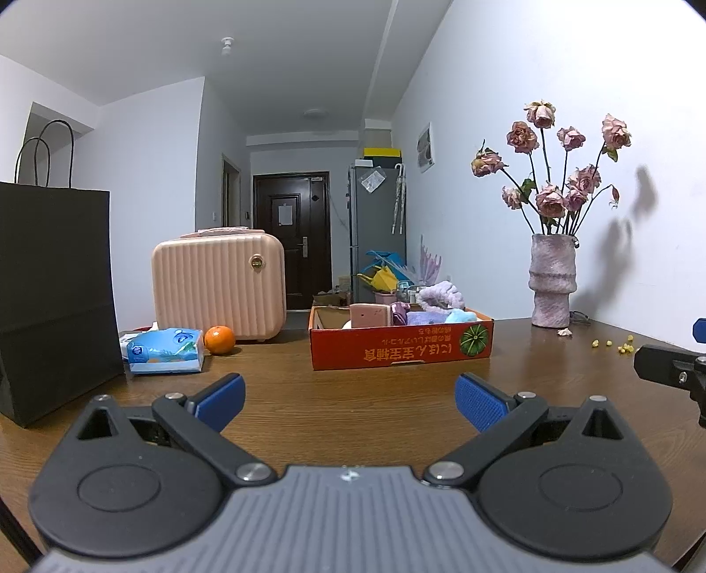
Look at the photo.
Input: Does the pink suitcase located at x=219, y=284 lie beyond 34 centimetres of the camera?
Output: Yes.
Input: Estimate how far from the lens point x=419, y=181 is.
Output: 266 centimetres.
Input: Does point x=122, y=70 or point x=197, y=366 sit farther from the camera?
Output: Point x=122, y=70.
